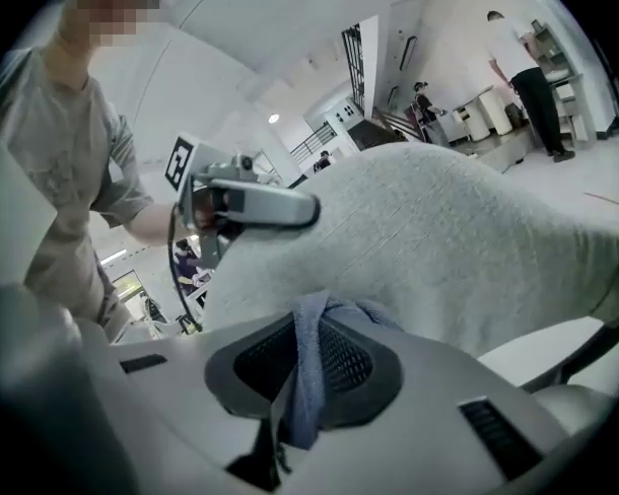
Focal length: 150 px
1. How far off is the point at (260, 227) from whoever took this picture? In millimeters, please. No need to be exact.
Approximately 136 millimeters.
2. Would you say the point at (357, 229) is behind the point at (387, 126), depth-wise, from the camera's view? Return a boolean.
False
3. Report the depth value at the point at (225, 124). In millimeters, please. No need to be exact.
Approximately 1766 millimeters.
